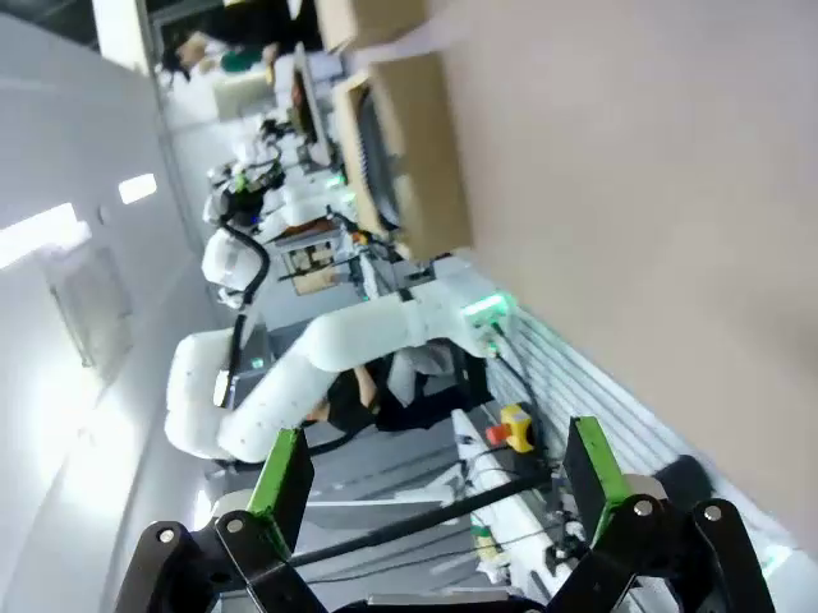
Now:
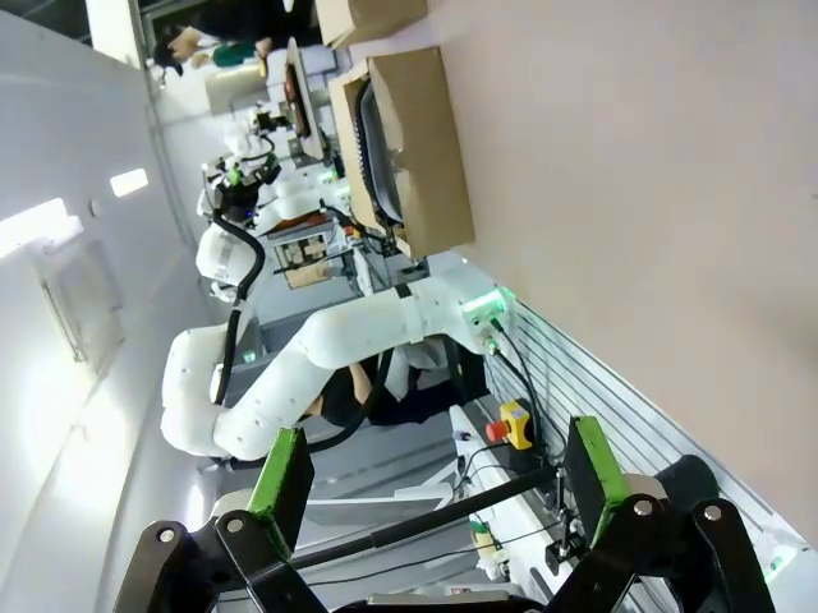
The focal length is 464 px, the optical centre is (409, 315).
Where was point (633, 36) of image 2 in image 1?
[614, 40]
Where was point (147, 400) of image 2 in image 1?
[155, 406]
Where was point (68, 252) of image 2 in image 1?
[76, 258]
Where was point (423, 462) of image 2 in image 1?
[430, 469]
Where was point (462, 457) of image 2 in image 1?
[464, 461]
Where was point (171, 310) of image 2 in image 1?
[179, 316]
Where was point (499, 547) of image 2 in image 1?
[500, 549]
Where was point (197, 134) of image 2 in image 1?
[206, 141]
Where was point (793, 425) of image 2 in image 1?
[776, 418]
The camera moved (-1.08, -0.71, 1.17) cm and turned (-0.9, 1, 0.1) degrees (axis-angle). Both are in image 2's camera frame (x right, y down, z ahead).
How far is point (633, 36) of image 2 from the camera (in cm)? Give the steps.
In image 1: (614, 40)
Lens distortion: too large to triangulate
Estimated depth ≈ 20.9 cm
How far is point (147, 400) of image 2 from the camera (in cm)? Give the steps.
In image 1: (155, 406)
Lens distortion: too large to triangulate
Estimated depth ≈ 315.6 cm
